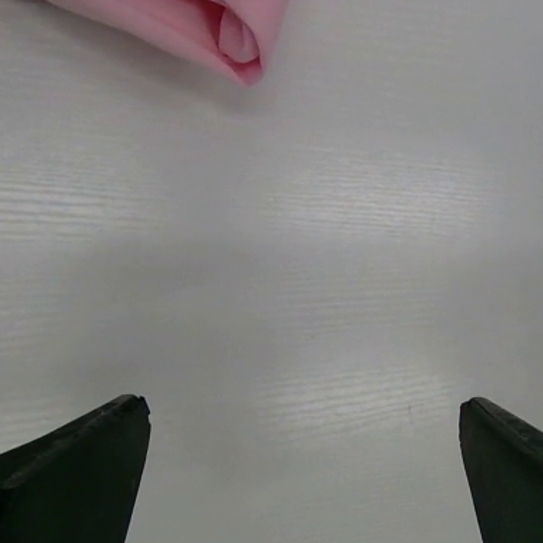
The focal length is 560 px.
The pink cloth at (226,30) sideways from the fingers: how far, in m? Digits only. Count right as positive. -0.037
